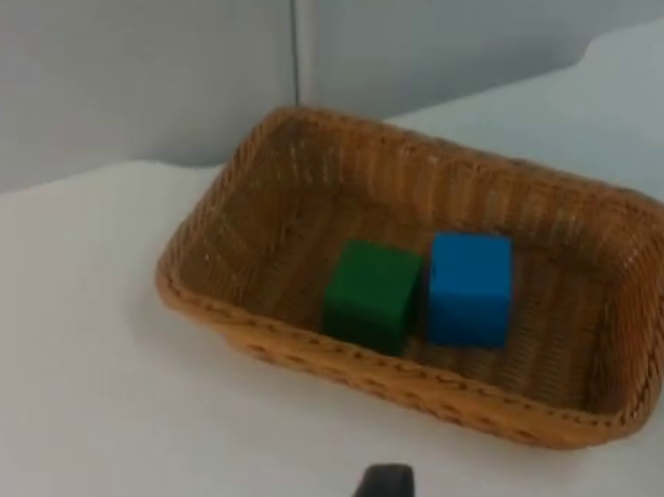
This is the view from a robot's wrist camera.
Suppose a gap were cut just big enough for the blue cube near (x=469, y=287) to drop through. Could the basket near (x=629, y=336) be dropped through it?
No.
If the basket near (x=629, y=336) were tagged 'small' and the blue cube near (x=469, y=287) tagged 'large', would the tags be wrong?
Yes.
